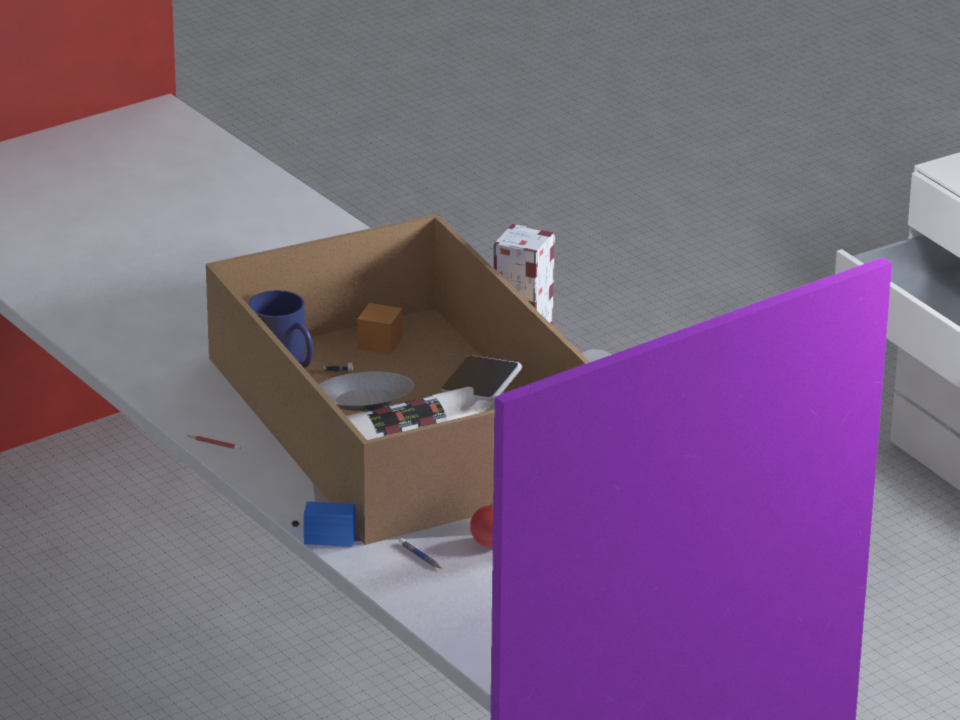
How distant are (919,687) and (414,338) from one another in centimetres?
106.2

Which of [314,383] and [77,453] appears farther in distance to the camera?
[77,453]

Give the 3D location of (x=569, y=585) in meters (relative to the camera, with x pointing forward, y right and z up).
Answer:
(4.456, 0.119, -0.300)

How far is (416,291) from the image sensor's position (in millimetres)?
5405

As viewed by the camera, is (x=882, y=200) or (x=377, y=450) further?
(x=882, y=200)

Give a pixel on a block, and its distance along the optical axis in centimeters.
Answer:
(329, 524), 480.5 centimeters

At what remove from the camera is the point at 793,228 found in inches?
278.38

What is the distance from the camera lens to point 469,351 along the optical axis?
5.316 meters

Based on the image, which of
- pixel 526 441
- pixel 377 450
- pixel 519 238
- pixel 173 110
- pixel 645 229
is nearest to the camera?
pixel 526 441

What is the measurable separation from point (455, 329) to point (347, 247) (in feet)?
0.740

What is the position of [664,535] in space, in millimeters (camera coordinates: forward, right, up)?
(4529, 250, -237)

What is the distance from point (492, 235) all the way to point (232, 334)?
1.922 metres

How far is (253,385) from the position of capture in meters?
5.126

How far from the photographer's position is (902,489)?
616.9 centimetres

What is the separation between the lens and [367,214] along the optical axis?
710.9 cm

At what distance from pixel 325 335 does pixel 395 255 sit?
17.0cm

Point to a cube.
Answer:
[380, 328]

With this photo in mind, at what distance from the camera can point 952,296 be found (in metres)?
6.080

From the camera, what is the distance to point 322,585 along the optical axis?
5875mm
